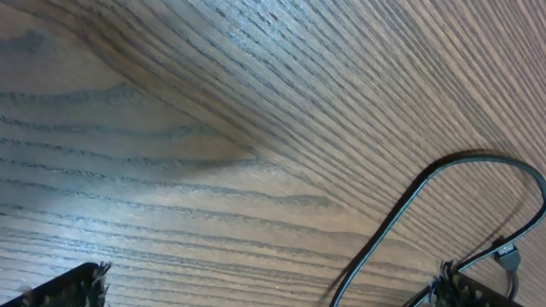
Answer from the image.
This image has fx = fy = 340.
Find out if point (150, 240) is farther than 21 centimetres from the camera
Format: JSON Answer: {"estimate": false}
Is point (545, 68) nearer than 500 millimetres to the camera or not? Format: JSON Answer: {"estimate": true}
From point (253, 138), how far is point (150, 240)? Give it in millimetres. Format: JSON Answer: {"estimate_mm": 69}
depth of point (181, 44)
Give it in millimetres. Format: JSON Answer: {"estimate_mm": 128}
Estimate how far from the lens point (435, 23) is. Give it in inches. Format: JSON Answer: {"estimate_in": 6.4}
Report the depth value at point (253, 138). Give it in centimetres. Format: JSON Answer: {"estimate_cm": 15.6}
